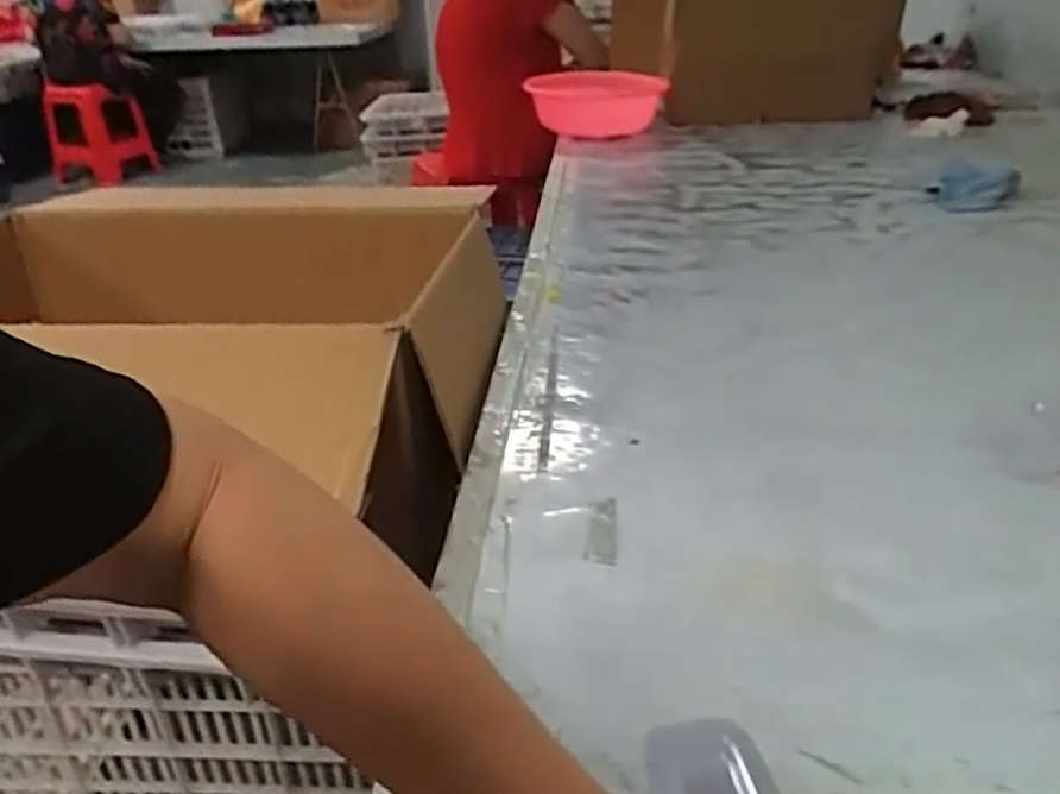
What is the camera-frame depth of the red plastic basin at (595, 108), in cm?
156.0
